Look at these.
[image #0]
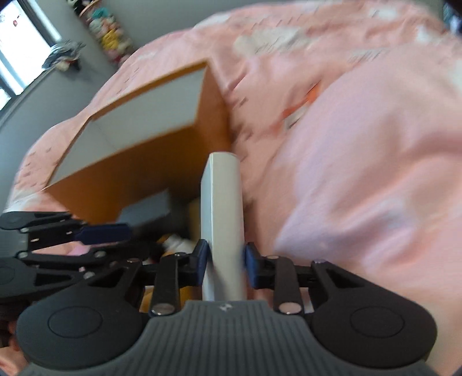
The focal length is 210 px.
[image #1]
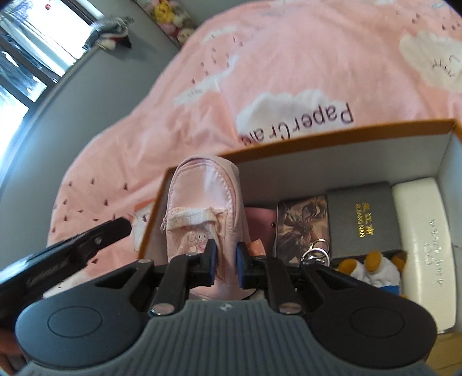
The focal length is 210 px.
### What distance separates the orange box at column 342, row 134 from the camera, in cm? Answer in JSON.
{"answer_cm": 14.9}

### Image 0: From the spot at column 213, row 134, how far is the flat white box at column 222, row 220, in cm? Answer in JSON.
{"answer_cm": 12.6}

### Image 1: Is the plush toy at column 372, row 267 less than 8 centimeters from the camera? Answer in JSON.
{"answer": false}

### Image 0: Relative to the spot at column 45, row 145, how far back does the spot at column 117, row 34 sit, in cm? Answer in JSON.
{"answer_cm": 95.6}

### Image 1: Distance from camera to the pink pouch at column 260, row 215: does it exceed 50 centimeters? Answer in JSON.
{"answer": false}

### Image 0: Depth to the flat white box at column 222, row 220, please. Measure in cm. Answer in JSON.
{"answer_cm": 14.2}

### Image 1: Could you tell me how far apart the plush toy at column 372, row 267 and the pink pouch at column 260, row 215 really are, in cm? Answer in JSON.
{"answer_cm": 14.7}

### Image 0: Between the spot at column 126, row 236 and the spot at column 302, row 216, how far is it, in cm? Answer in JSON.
{"answer_cm": 16.9}

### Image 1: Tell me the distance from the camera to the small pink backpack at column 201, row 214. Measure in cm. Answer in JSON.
{"answer_cm": 14.2}

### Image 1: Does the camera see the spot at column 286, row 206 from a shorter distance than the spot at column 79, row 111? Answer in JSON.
{"answer": true}

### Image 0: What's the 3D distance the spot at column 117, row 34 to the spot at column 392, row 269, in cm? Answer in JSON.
{"answer_cm": 239.9}

